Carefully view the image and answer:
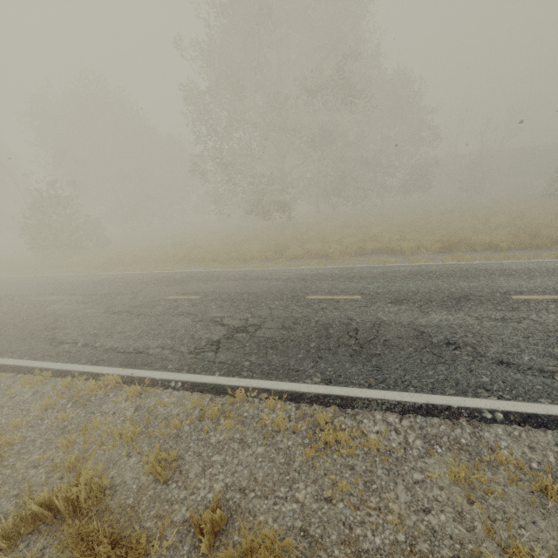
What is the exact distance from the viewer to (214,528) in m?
2.88

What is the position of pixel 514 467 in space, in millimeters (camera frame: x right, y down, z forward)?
(2701, 2162, 3195)

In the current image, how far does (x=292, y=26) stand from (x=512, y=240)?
18.8 m

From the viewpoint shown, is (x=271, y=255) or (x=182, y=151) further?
(x=182, y=151)

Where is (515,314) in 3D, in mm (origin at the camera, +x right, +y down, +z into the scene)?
(5038, 751, 5938)

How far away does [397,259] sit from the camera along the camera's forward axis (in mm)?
11875

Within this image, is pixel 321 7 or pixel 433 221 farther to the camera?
pixel 321 7

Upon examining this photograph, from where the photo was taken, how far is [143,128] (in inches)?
1180

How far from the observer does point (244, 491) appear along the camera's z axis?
3.27m

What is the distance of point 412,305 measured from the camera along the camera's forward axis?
269 inches

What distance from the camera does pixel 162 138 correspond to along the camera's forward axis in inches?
1352

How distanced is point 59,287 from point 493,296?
51.6 ft

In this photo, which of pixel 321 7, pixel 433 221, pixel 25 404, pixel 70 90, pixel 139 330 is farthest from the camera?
pixel 70 90

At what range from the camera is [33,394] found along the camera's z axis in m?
5.44

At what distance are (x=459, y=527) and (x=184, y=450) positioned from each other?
329 cm

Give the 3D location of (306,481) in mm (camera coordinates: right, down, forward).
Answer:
(325, 2397, 3299)

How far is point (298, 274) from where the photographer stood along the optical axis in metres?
10.5

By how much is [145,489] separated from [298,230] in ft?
63.6

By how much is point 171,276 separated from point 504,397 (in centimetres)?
1144

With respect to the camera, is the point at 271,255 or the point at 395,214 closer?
the point at 271,255

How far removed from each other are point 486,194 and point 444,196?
4.45 metres

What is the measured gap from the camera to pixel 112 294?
10297 millimetres

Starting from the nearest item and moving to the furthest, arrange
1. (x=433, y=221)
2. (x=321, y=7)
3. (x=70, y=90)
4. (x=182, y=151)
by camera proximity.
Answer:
(x=433, y=221), (x=321, y=7), (x=70, y=90), (x=182, y=151)
